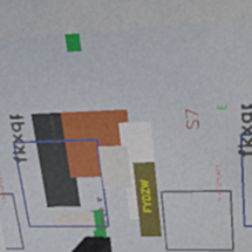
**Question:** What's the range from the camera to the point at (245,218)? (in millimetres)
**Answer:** 143 mm

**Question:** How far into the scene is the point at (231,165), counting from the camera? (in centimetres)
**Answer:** 14.3 cm

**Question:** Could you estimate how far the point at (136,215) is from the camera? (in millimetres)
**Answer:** 168 mm

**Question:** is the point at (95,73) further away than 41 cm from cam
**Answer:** no

